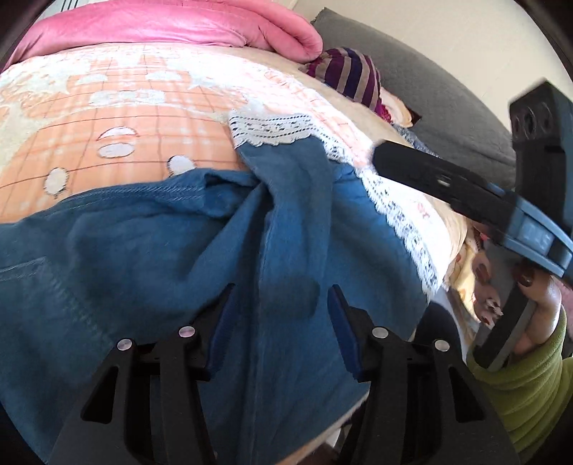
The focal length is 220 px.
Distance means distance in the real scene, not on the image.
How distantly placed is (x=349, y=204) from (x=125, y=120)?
0.26 metres

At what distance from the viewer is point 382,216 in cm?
24.8

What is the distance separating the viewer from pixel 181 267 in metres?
0.10

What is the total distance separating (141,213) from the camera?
10.9 centimetres

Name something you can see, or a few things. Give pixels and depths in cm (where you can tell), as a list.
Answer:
- green sleeve [530,376]
- white lace hem [272,125]
- grey headboard [448,104]: 86.7 cm

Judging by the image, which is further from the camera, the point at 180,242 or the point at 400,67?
the point at 400,67

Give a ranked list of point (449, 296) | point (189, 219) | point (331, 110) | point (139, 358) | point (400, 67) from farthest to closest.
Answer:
point (400, 67), point (449, 296), point (331, 110), point (189, 219), point (139, 358)

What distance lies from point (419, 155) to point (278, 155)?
0.13 meters

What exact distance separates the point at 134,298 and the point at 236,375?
0.206 feet

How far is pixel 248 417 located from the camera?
8.1 cm

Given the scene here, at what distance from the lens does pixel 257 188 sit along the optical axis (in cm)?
14.2

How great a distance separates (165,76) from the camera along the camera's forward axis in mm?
241

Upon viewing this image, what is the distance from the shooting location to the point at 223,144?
20.4 centimetres

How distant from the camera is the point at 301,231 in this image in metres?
0.15

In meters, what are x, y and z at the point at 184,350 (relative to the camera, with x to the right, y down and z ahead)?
(-0.034, 0.039, 0.061)

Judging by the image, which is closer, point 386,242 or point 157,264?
point 157,264

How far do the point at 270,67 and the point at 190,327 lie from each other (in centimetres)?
77.0

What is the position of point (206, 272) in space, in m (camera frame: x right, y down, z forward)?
(-0.039, 0.018, 0.103)
